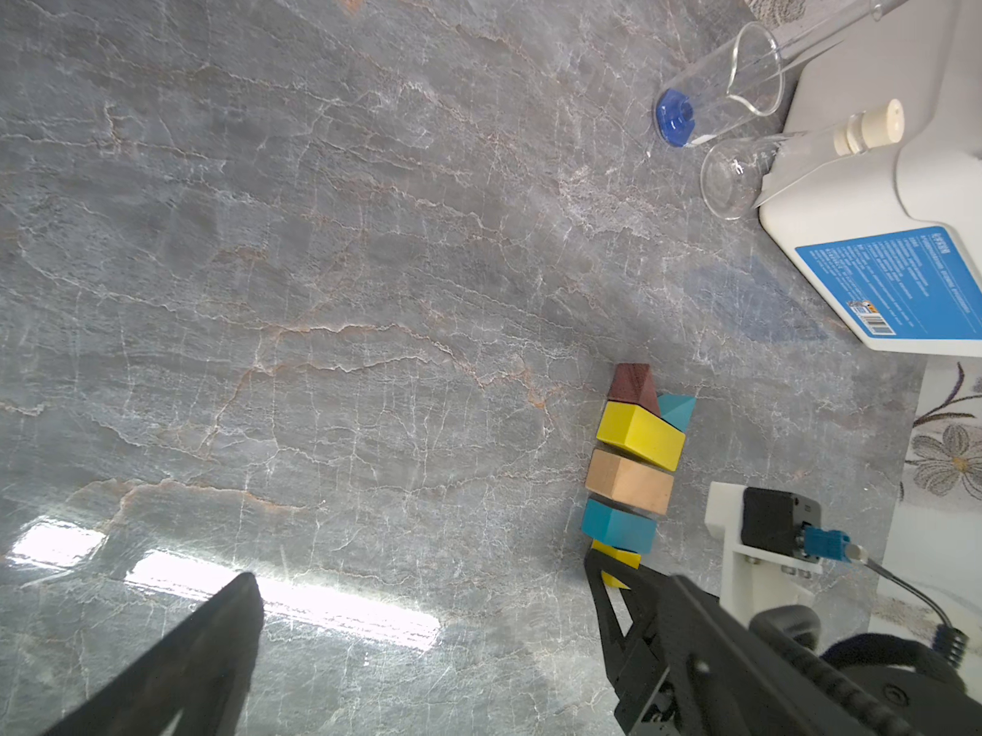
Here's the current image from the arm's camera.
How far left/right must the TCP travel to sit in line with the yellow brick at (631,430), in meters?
0.126 m to the right
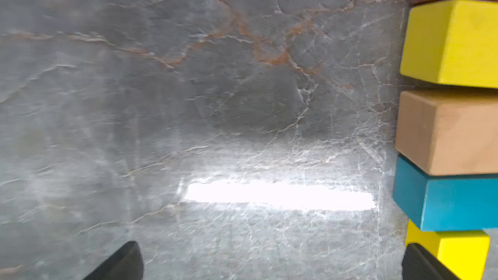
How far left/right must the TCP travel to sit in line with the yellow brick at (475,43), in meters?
0.075 m to the right
